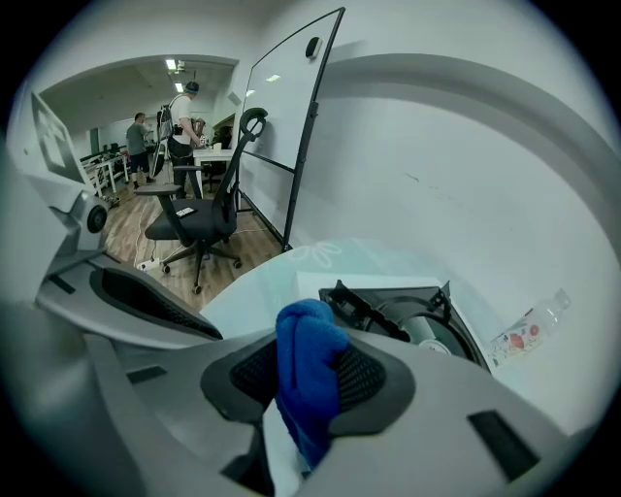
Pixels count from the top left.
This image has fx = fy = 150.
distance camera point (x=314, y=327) approximately 7.7 cm
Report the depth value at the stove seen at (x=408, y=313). approximately 13.8 cm
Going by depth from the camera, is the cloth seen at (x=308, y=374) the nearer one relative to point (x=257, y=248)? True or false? true
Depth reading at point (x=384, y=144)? approximately 56.1 cm
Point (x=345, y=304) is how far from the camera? approximately 13.4 cm
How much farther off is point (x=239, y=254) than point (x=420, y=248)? approximately 72.9 cm
